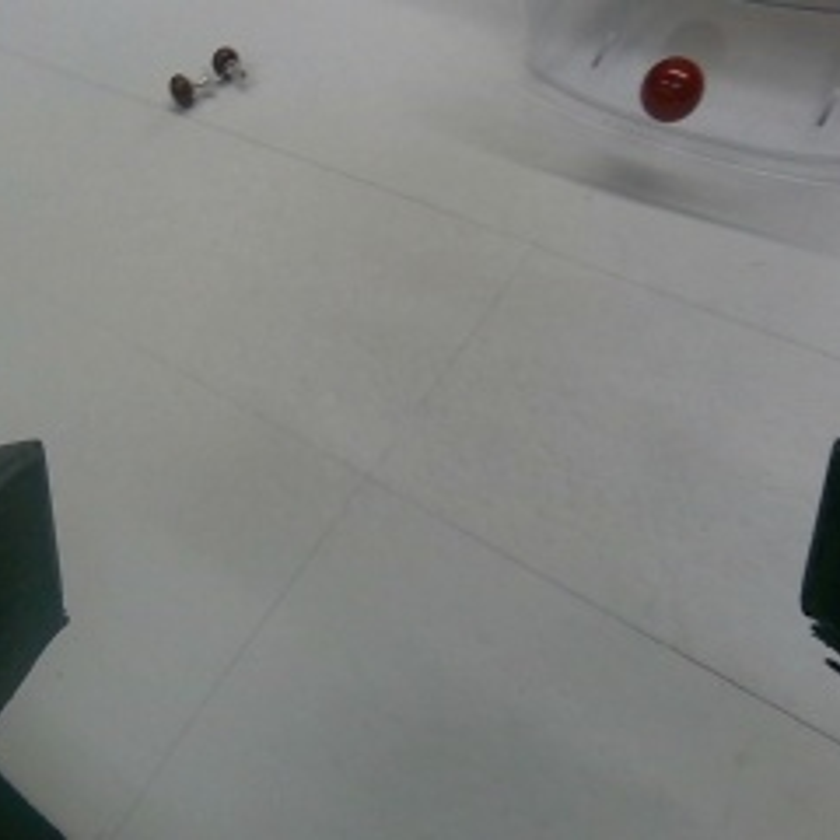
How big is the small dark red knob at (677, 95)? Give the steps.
Real span ≈ 1.7 cm
Opposite edges: (651, 69), (693, 111)
Span in pixels = √((693 − 651)² + (111 − 69)²) = 59 px
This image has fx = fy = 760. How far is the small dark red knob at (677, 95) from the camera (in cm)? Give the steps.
Distance = focal length × real span / span in pixels = 760 × 1.7 / 59 = 21.9 cm
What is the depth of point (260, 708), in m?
0.18
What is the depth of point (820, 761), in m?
0.16
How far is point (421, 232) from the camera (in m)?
0.24
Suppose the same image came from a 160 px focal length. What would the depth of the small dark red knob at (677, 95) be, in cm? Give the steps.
Distance = focal length × real span / span in pixels = 160 × 1.7 / 59 = 4.6 cm
